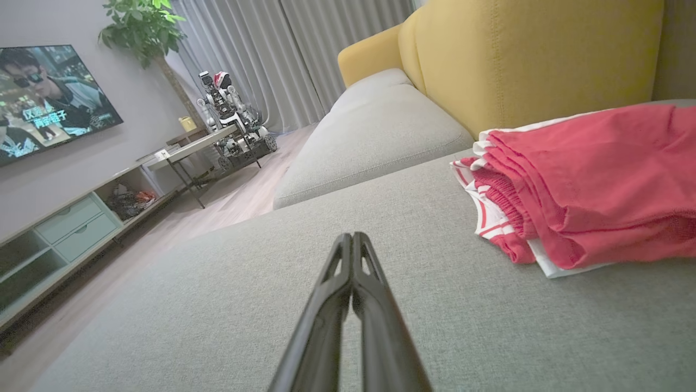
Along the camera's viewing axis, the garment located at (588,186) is 19.3 centimeters out.
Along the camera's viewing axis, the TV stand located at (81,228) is 168.2 centimeters out.
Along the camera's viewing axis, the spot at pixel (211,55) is 313.1 centimeters out.
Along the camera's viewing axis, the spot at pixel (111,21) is 247.3 centimeters out.
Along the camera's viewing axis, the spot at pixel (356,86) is 193.9 centimeters out.
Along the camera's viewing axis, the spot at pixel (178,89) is 282.6 centimeters out.
